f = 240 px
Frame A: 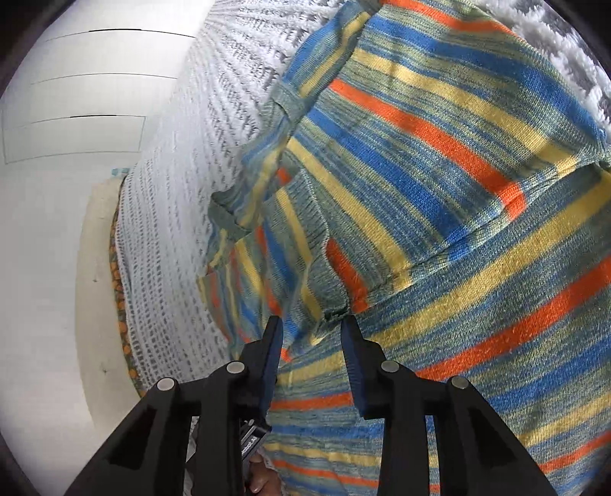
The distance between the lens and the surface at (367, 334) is 12 cm.
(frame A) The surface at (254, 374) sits 8 cm from the camera.
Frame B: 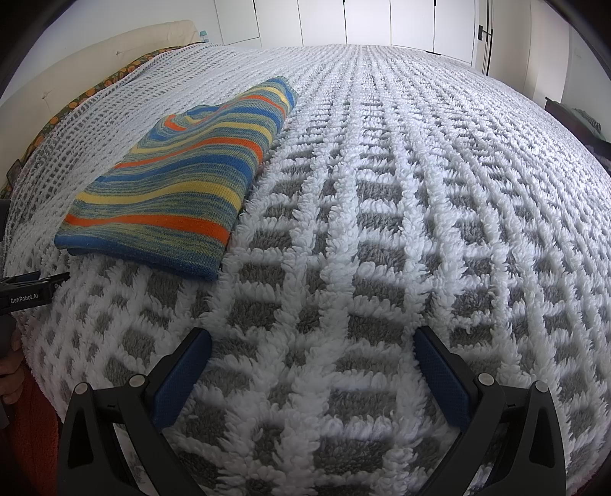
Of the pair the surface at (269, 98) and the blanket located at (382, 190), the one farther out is the surface at (269, 98).
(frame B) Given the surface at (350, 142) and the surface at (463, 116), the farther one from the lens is the surface at (463, 116).
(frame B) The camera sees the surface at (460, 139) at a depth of 21 cm.
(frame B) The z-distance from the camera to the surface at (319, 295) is 12 cm.
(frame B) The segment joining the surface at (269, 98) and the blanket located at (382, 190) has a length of 18 cm.
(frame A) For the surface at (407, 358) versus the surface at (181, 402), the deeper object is the surface at (407, 358).
